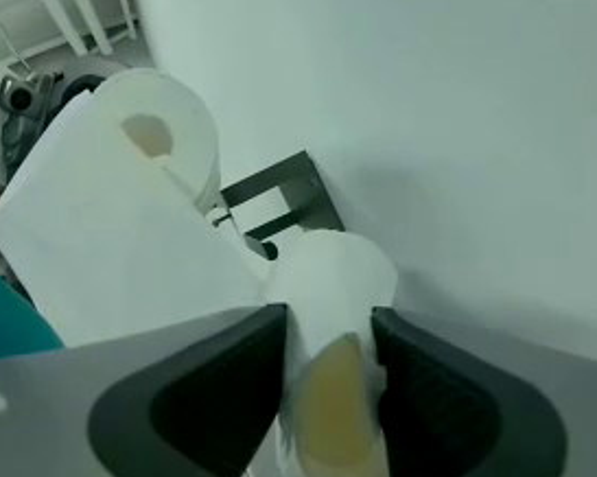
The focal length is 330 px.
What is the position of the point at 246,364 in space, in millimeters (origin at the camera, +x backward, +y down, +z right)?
(-96, 36, -15)

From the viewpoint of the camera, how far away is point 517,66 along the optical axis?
10.0cm

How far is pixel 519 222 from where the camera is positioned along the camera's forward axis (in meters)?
0.143

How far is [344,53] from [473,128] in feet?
0.346

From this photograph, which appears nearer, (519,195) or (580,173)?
(580,173)

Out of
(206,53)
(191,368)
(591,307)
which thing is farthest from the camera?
(206,53)

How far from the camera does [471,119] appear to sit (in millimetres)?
136

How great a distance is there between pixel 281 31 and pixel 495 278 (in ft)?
0.850

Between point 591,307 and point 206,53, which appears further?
point 206,53

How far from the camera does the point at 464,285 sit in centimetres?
21.3

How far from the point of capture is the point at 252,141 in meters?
0.524

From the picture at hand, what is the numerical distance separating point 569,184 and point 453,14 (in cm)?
9.0

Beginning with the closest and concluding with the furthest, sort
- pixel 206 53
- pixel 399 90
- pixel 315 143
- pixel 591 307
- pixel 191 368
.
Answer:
pixel 191 368 < pixel 591 307 < pixel 399 90 < pixel 315 143 < pixel 206 53

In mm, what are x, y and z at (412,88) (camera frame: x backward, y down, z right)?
(-159, -80, 62)

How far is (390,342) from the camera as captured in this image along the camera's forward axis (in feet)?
0.333

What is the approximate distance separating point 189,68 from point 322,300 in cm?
87.9

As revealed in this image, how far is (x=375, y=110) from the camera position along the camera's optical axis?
0.649ft

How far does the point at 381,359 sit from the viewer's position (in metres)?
0.108

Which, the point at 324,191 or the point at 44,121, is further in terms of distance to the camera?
the point at 324,191

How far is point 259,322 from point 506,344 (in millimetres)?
71

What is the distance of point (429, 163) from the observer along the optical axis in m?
0.179

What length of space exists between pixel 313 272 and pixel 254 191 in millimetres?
211

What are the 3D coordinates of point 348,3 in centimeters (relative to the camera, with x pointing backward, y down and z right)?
(-16.2, -13.9, 2.8)
